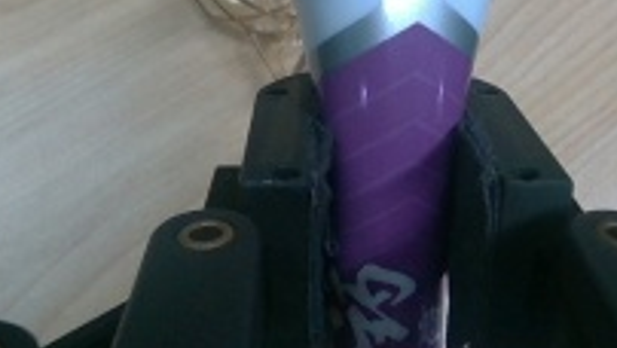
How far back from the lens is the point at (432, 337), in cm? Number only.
9.6
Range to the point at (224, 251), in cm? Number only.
7.1
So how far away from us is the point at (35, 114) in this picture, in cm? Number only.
23.8
